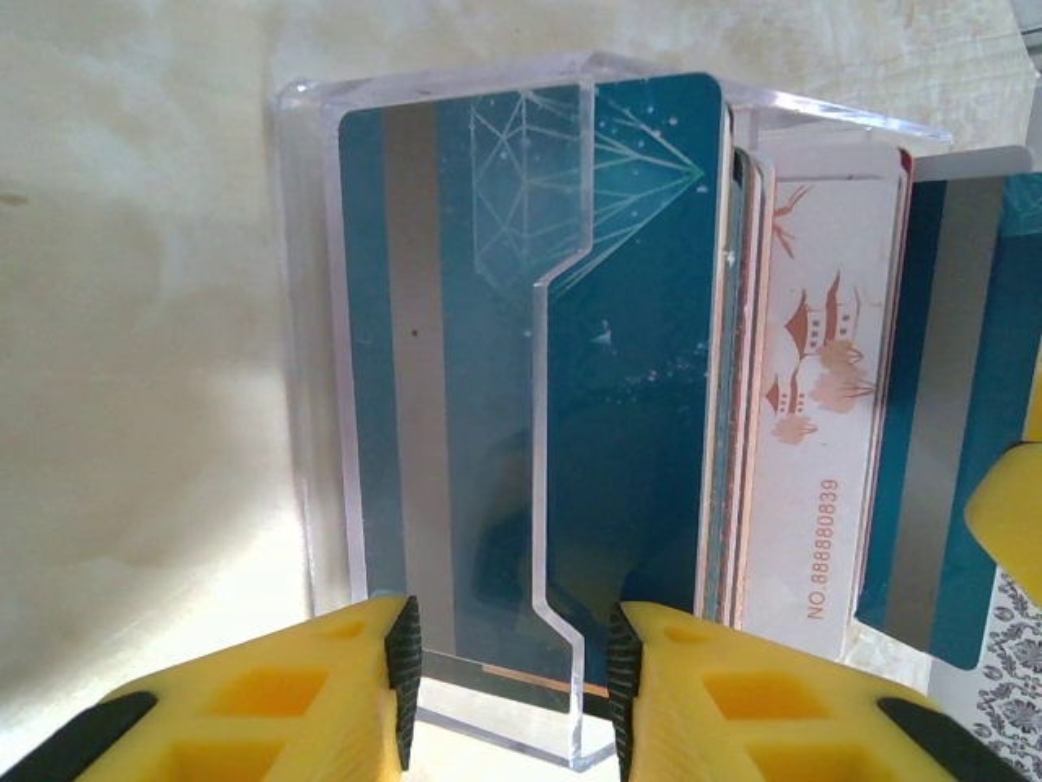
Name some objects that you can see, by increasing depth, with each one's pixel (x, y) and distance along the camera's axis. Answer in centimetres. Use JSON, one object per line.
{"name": "teal card", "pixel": [526, 325], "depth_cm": 8.9}
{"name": "clear plastic card holder", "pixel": [433, 222], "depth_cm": 9.2}
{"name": "white card", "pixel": [839, 212], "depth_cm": 11.4}

